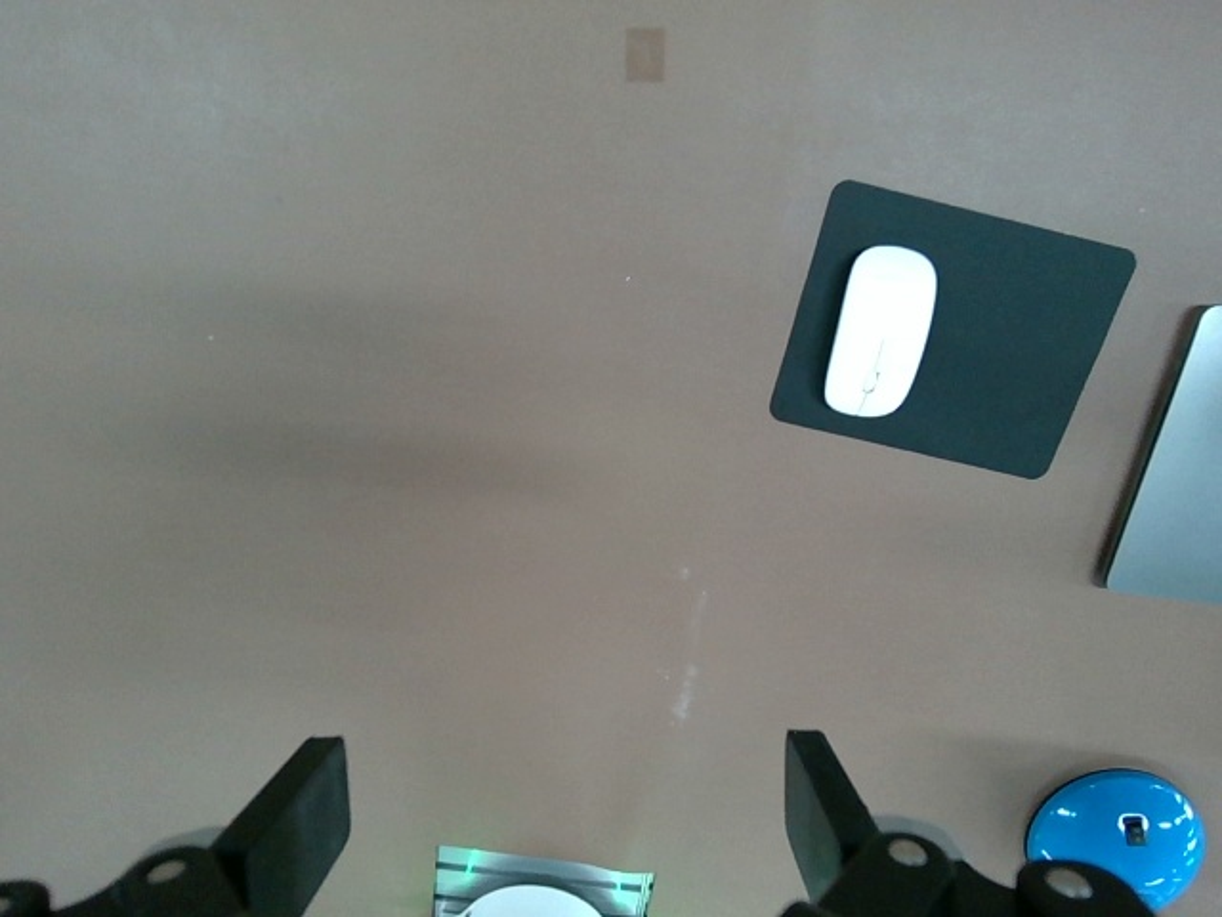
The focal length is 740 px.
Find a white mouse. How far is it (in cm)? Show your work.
Location: (892, 281)
Endpoints: (862, 415), (902, 246)
Span in pixels = √((902 − 862)² + (415 − 246)²) = 174 px
Physical span ≈ 11.1 cm
Depth = focal length × physical span / span in pixels = 740 × 11.1 / 174 = 47.2 cm
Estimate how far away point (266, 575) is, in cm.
57.1
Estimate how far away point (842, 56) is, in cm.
44.9
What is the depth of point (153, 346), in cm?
51.7
